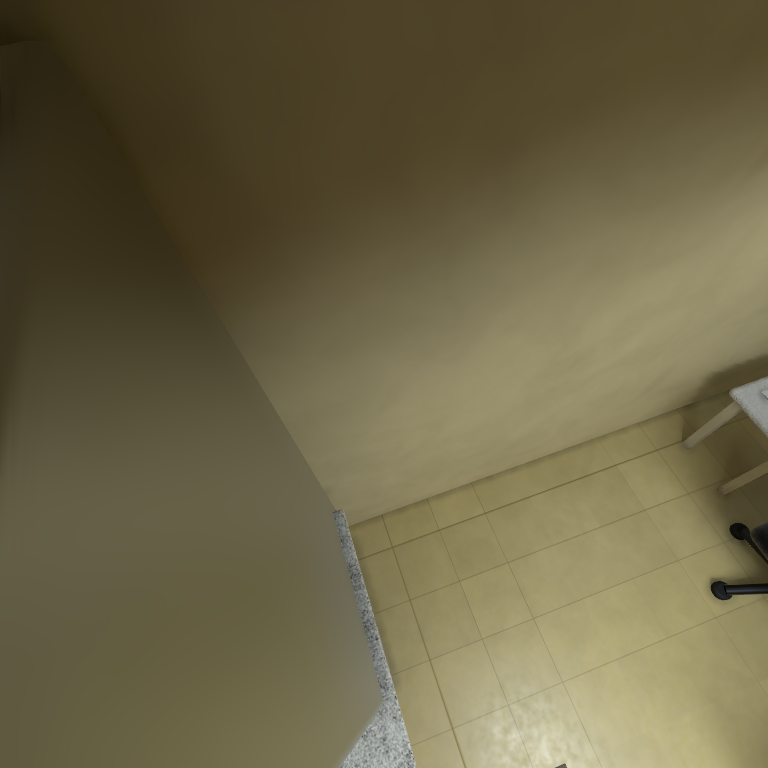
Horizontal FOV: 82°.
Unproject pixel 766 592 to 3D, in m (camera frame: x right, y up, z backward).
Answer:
(2.115, -1.153, -2.421)

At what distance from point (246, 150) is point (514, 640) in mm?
2710

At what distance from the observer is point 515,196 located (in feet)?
3.467

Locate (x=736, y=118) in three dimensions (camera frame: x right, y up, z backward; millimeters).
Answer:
(872, 657, -1082)

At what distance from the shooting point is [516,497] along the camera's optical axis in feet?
9.492

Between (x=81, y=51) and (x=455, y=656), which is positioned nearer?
(x=81, y=51)

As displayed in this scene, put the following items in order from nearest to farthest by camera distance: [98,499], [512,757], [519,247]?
[98,499], [519,247], [512,757]

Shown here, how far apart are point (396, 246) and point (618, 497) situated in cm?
256.1

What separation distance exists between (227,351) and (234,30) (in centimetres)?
53.8

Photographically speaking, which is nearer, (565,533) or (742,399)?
(742,399)

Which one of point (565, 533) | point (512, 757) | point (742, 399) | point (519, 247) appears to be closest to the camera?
point (519, 247)

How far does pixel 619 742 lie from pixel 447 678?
2.910ft

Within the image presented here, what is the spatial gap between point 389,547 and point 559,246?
214.8 centimetres

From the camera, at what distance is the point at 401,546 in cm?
278.5

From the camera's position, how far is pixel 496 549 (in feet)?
8.973

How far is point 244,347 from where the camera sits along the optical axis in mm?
1179

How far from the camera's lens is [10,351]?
0.286 metres

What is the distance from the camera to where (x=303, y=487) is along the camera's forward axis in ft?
4.488

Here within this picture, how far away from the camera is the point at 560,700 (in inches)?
91.44

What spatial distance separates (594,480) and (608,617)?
81.4 cm

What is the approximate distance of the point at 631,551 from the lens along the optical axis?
2673 mm

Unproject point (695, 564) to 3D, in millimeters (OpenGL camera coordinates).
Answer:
(1858, -1077, -2611)

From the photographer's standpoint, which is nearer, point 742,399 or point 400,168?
point 400,168
